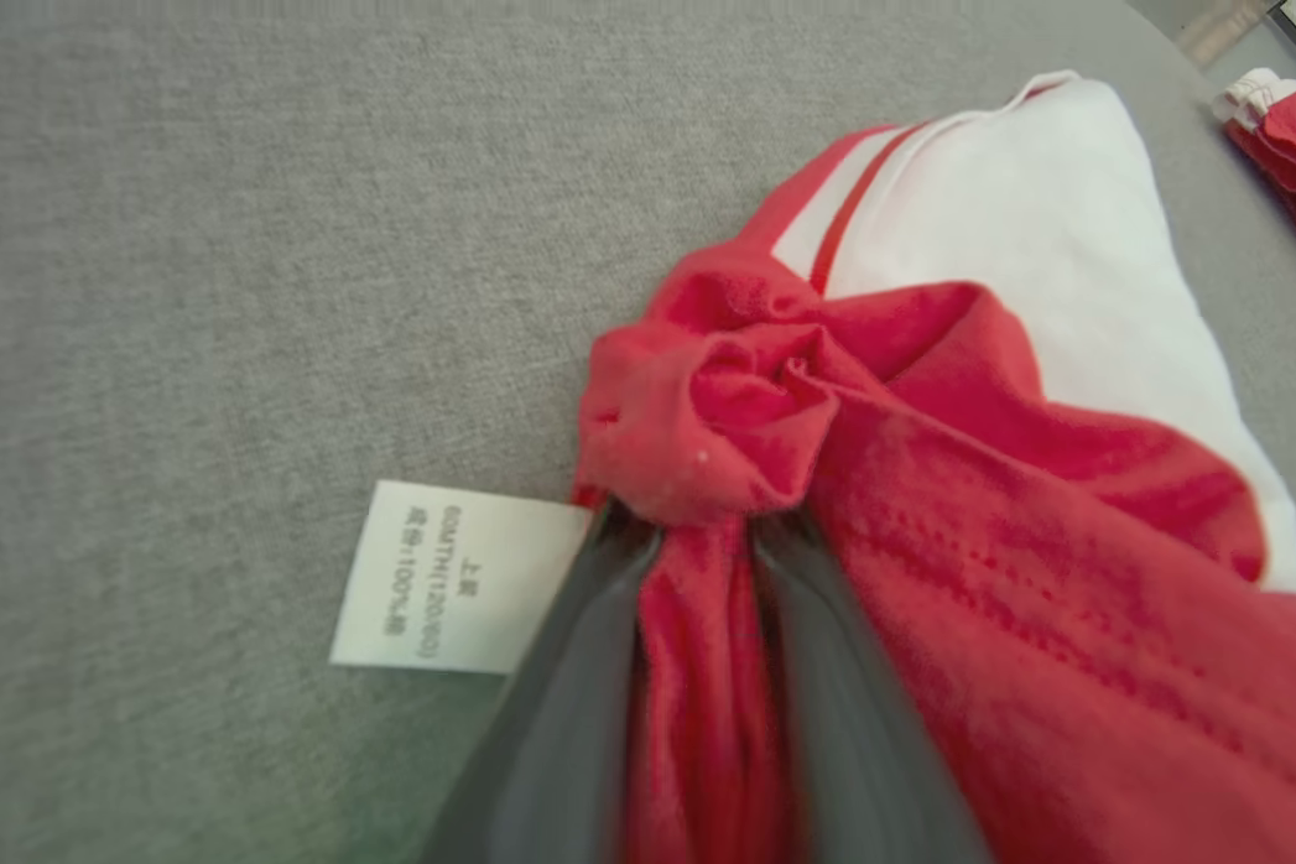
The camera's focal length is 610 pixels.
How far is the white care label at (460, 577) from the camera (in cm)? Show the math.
Physical size ≈ 2.6 cm
Endpoints: (448, 670), (473, 491)
Size in pixels = √((473 - 448)² + (670 - 491)²) = 181 px
Depth = focal length × physical size / size in pixels = 610 × 2.6 / 181 = 8.8 cm
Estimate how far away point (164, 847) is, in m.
0.07
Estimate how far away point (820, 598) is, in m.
0.07
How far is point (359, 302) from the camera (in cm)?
10.0
